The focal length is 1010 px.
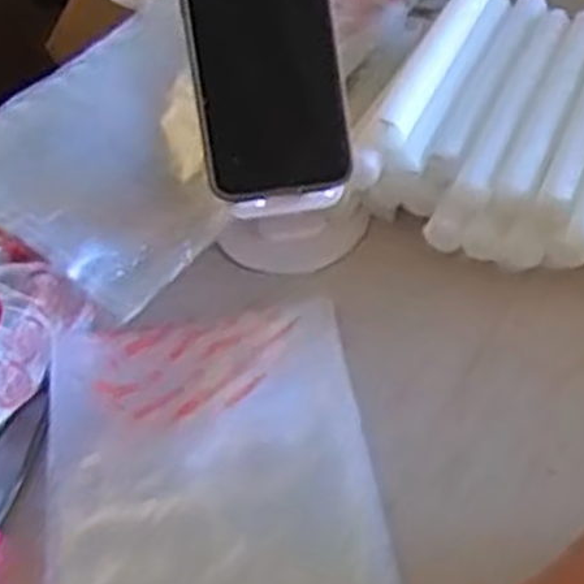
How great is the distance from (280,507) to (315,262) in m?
0.182

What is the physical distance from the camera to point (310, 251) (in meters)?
0.620

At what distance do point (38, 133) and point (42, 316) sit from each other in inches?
4.83

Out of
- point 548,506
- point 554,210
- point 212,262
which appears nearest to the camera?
point 548,506

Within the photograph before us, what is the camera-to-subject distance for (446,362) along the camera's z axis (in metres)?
0.542

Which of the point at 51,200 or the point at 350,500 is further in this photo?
the point at 51,200

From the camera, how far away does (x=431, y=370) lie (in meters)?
0.538

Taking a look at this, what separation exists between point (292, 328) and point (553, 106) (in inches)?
8.37

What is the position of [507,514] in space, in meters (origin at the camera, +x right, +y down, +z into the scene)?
(0.102, 0.105, 0.471)

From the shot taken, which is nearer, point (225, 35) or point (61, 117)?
point (225, 35)

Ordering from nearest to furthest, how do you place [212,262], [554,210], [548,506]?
[548,506] < [554,210] < [212,262]

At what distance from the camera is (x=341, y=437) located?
505 mm

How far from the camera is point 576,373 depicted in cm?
53.0

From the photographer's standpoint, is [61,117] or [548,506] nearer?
[548,506]

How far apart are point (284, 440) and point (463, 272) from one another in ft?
0.538

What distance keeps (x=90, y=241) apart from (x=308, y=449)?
16.9cm

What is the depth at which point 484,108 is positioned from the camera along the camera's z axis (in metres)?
0.605

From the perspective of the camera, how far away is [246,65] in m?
0.564

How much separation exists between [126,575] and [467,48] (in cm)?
38.4

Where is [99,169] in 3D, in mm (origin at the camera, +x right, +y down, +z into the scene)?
(-111, -71, 599)

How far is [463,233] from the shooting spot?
0.565 m

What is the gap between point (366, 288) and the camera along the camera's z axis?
0.592 meters

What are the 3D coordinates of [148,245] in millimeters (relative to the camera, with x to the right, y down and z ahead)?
(-80, -26, 576)
